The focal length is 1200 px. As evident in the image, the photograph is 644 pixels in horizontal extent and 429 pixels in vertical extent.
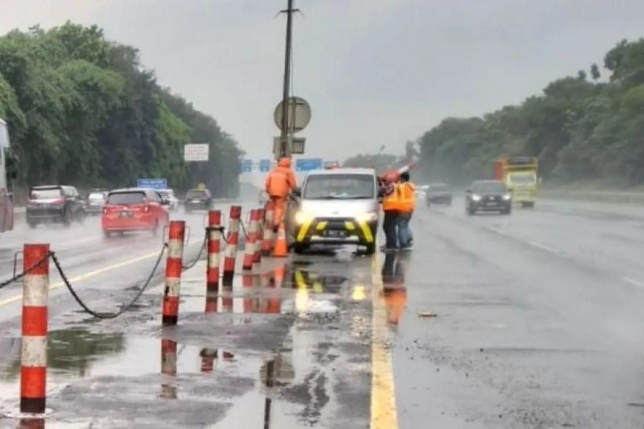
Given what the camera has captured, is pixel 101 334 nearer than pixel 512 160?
Yes

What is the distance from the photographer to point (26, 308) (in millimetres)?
7730

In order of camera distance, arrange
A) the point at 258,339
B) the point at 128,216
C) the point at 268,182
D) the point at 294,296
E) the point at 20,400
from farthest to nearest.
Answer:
the point at 128,216
the point at 268,182
the point at 294,296
the point at 258,339
the point at 20,400

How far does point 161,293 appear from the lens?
606 inches

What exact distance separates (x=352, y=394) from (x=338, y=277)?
10159 millimetres

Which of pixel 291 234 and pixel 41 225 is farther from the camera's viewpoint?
pixel 41 225

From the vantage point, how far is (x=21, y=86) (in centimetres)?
6825

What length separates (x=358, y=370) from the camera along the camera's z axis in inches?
356

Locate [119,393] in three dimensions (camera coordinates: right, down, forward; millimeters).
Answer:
(-1341, 1191, 7977)

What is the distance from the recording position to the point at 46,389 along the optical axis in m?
8.15

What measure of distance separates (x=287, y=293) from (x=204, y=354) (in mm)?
5457

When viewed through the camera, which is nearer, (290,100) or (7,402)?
(7,402)

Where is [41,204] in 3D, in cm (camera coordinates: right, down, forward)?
(-1127, -40, 4831)

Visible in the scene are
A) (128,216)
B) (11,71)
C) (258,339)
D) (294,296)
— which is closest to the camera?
(258,339)

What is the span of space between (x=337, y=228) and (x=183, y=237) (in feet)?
41.0

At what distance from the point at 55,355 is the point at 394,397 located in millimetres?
3196

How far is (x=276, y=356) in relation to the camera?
9.74 metres

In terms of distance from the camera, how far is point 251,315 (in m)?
12.6

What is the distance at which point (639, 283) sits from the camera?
17781mm

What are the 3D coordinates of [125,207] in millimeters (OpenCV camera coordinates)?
(-6105, -208, 37312)

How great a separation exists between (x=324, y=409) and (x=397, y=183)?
18.8 metres

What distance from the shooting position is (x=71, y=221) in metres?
50.3

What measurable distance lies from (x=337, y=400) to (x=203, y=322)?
4377 millimetres
